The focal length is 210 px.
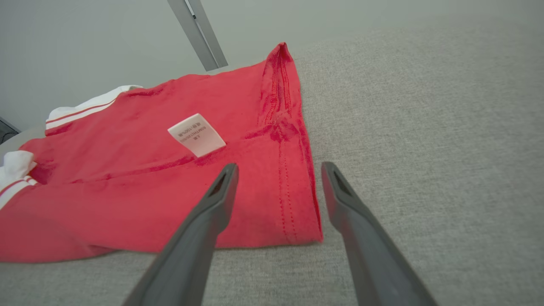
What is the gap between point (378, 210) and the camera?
0.125m

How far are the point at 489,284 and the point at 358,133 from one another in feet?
0.367

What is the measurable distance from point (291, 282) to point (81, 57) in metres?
0.878

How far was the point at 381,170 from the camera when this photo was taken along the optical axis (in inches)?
5.54

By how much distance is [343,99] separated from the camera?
197 millimetres

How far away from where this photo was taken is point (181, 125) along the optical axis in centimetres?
14.1

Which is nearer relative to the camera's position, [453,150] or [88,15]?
[453,150]

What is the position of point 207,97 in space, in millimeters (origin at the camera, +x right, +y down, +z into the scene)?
(-80, -67, 256)

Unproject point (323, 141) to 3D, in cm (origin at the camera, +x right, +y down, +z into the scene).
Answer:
(4.1, -0.8, 16.8)

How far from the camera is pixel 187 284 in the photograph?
5.7 centimetres

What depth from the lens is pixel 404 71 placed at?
0.205 metres

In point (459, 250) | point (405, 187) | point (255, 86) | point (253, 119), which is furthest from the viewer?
point (255, 86)

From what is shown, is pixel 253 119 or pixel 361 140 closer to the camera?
pixel 361 140

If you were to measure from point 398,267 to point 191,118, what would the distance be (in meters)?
0.133

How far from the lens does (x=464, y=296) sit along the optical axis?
9.2 cm

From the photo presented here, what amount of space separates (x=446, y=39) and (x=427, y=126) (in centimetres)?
15.7

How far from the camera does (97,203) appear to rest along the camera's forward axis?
0.553 ft

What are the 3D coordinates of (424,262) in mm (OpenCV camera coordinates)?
(77, 56, 103)

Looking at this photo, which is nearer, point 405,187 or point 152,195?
point 405,187

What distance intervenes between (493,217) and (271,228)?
0.394ft

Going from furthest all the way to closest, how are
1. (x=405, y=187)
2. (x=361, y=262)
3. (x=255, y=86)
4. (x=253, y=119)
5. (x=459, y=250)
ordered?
(x=255, y=86)
(x=253, y=119)
(x=405, y=187)
(x=459, y=250)
(x=361, y=262)

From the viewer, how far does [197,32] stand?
57.9 cm

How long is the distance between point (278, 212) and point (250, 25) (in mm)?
580
